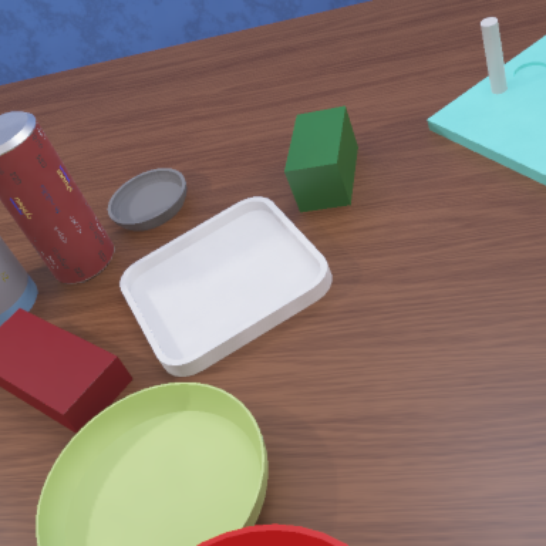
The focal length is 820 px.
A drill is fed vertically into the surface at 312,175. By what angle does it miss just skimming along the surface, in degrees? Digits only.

1

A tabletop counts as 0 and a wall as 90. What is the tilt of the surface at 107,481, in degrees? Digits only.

0

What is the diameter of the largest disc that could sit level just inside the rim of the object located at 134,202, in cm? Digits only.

6.4

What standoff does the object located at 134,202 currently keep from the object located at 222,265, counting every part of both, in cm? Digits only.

3.8

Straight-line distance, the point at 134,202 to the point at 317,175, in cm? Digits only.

18.3

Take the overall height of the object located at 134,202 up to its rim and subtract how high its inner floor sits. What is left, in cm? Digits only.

1.0

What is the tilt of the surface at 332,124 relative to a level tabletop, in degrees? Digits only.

0

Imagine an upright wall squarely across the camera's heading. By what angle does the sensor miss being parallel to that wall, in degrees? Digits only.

41

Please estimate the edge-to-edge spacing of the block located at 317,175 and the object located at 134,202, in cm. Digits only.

10.1

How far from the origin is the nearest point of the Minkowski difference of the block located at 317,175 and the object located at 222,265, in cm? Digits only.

1.4

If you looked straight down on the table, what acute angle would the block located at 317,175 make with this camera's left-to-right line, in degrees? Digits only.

81

